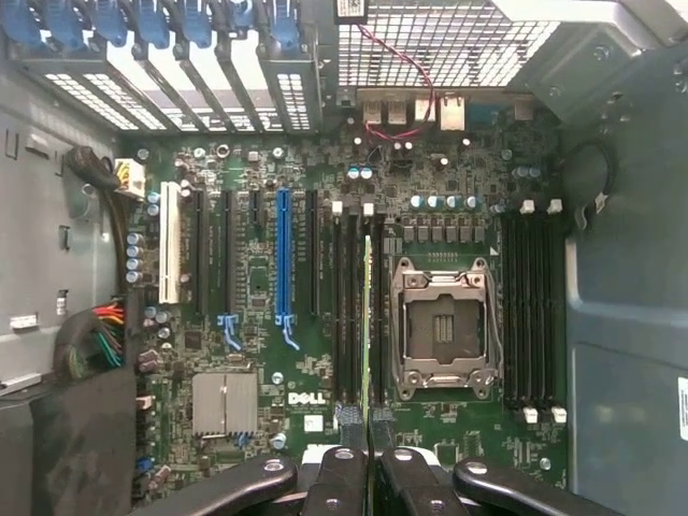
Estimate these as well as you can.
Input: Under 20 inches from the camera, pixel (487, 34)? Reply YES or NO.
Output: YES
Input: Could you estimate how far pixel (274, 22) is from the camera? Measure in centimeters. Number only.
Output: 19.3
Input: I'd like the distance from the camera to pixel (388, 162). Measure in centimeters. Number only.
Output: 31.2
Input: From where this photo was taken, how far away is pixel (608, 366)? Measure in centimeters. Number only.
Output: 26.3
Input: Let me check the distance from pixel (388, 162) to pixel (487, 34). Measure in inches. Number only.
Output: 4.4
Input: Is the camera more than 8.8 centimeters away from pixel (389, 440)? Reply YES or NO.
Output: YES
